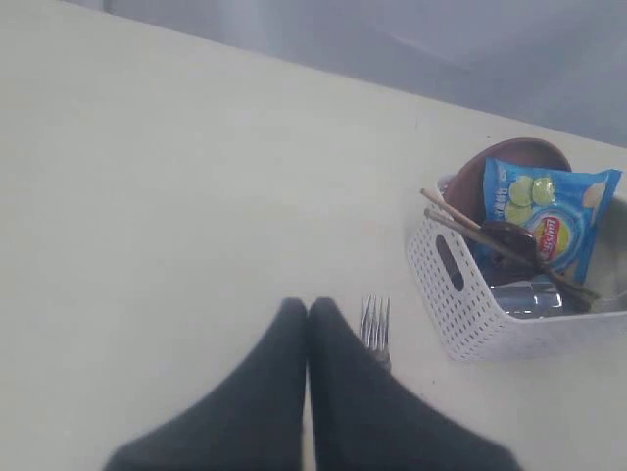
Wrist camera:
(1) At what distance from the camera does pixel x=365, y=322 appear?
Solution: ~0.42 meters
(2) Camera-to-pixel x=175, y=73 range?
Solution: ~0.57 meters
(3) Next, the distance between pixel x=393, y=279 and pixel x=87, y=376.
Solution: ~0.27 meters
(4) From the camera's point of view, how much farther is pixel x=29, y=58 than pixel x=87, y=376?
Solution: ~0.18 meters
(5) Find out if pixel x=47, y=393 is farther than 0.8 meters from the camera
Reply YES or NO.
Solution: NO
